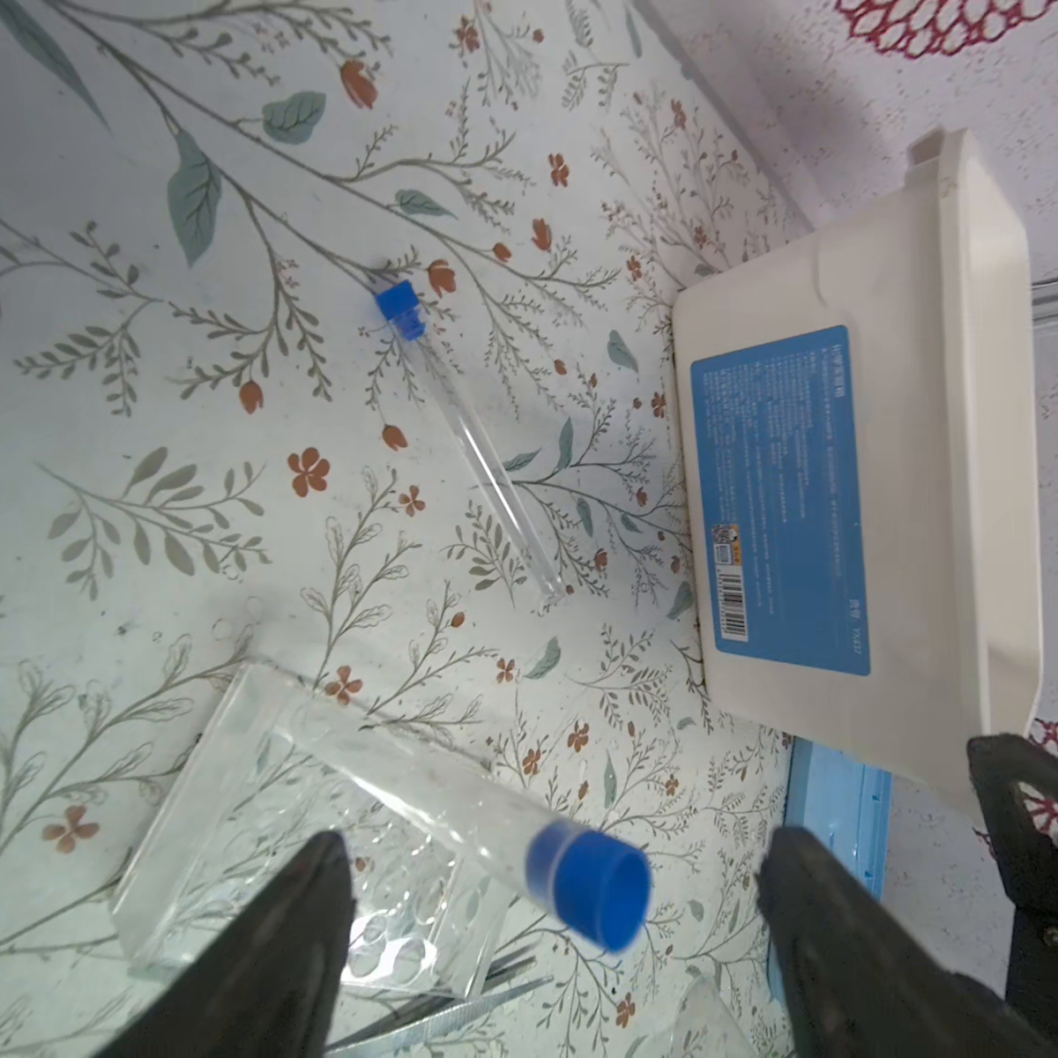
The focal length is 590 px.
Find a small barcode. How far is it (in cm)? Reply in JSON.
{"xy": [732, 585], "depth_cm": 38.8}
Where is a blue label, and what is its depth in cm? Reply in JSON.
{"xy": [772, 394], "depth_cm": 34.8}
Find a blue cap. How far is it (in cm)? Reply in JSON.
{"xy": [591, 872], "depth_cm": 9.8}
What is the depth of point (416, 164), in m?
0.261
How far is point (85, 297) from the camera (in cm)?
17.8
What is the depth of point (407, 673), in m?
0.254
